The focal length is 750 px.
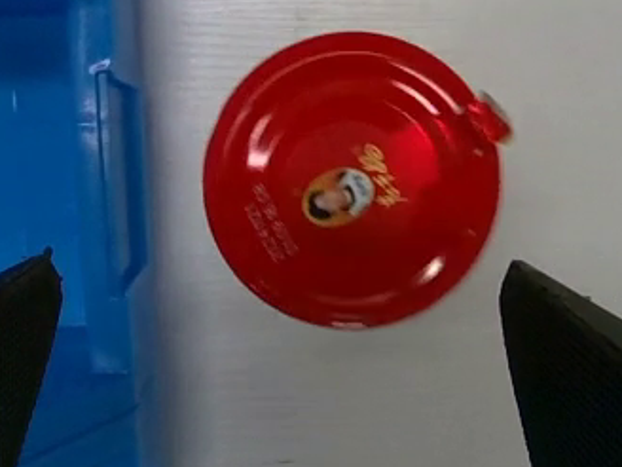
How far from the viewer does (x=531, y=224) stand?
0.980ft

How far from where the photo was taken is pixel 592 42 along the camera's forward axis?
0.939ft

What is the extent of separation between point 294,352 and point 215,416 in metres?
0.04

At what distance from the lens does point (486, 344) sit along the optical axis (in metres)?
0.31

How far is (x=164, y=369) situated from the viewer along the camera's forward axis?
0.31 meters

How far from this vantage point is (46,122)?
11.45 inches

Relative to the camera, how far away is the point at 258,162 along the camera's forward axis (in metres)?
0.16

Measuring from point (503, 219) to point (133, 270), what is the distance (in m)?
0.14

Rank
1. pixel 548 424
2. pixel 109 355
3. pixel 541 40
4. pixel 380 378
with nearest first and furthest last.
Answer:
pixel 548 424
pixel 109 355
pixel 541 40
pixel 380 378

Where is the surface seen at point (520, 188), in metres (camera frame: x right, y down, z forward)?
(0.084, -0.018, 0.296)

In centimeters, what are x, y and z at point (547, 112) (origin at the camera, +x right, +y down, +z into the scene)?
(9.3, -4.8, 29.1)

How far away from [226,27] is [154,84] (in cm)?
3.6

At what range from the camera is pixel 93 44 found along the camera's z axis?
23.5 centimetres

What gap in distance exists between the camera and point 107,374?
25.1 centimetres

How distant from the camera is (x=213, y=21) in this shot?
0.939 feet

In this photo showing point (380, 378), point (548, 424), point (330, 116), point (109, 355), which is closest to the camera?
point (548, 424)

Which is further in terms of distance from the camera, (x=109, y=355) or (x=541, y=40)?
(x=541, y=40)

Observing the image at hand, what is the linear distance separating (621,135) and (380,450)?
162 mm

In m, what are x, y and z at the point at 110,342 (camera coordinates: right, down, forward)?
(-0.067, 0.036, 0.252)

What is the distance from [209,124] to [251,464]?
143 millimetres

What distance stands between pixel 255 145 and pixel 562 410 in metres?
0.08

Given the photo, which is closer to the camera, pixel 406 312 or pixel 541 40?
pixel 406 312

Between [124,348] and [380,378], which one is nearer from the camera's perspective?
[124,348]
